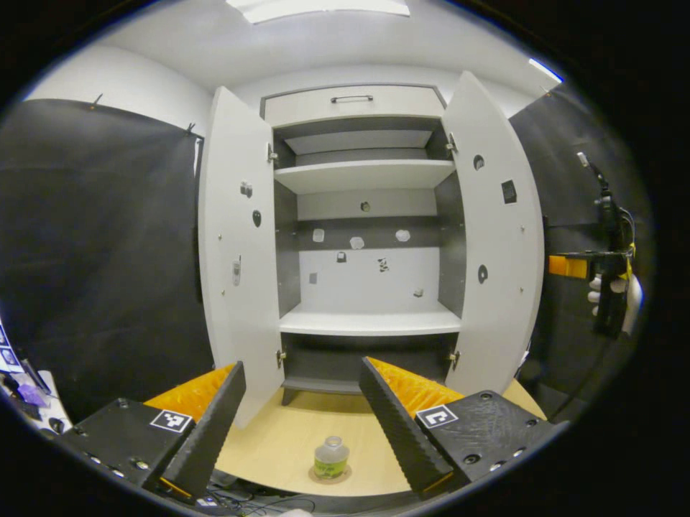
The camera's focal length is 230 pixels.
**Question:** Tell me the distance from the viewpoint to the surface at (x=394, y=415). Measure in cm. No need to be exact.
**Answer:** 8 cm

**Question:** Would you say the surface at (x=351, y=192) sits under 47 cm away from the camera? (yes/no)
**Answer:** no

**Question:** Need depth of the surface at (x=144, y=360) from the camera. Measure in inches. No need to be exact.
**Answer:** 25 in

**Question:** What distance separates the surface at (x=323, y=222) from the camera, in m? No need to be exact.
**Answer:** 0.76 m

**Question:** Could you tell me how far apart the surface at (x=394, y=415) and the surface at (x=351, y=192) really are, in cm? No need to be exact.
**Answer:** 74 cm

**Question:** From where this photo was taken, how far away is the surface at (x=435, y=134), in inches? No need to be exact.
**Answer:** 21 in

